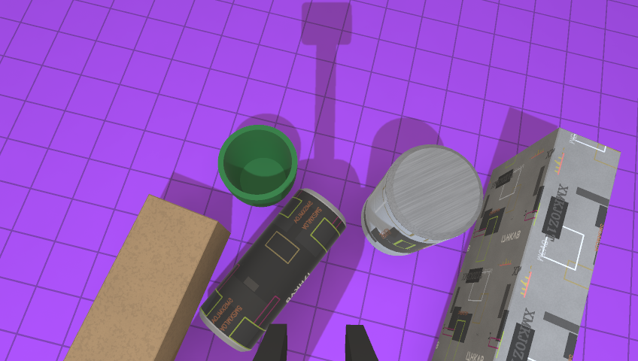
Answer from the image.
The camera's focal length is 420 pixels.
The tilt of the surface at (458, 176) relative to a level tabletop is 0 deg.
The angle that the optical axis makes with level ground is 75 deg.
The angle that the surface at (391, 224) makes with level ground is 90 deg.
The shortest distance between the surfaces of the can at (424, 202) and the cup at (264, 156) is 64 mm.
